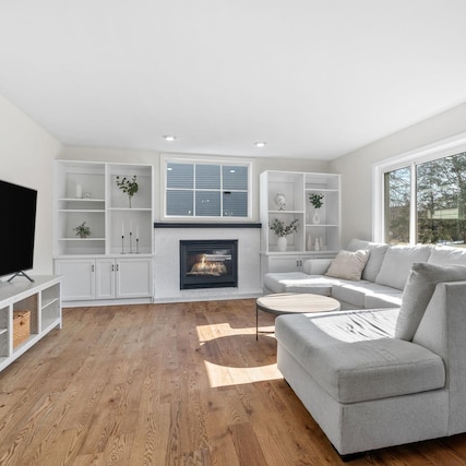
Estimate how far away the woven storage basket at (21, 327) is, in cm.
277.1
